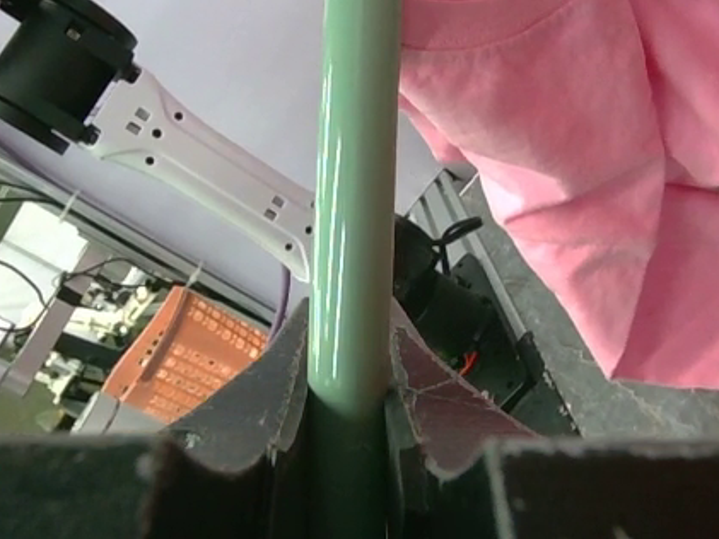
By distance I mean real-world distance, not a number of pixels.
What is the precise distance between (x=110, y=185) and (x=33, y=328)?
19.1cm

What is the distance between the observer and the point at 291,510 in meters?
0.073

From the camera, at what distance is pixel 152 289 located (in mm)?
1329

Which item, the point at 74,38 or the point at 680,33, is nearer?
the point at 680,33

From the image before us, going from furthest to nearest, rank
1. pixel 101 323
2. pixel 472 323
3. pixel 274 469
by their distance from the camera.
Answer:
pixel 101 323, pixel 472 323, pixel 274 469

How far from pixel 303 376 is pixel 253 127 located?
71.3cm

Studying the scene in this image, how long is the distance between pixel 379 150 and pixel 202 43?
0.702 metres

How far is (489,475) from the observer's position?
0.039 metres

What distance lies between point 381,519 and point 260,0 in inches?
28.00

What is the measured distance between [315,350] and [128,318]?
1359mm

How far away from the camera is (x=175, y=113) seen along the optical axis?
42.6 centimetres

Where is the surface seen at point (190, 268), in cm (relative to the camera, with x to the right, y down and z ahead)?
(-21.4, -0.2, 84.4)

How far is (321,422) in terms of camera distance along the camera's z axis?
92mm

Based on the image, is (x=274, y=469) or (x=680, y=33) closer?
(x=274, y=469)

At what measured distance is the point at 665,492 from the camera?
33mm

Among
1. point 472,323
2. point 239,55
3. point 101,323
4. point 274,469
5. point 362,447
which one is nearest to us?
point 274,469

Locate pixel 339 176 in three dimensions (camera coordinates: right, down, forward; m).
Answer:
(-0.003, -0.013, 0.092)

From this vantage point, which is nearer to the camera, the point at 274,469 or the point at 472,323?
the point at 274,469

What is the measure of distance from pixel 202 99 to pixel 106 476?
772mm

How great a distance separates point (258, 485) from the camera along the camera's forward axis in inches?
2.05

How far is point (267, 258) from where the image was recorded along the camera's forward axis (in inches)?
33.86

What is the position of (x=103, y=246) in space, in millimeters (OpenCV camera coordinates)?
(-313, -29, 812)

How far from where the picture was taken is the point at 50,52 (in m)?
0.390
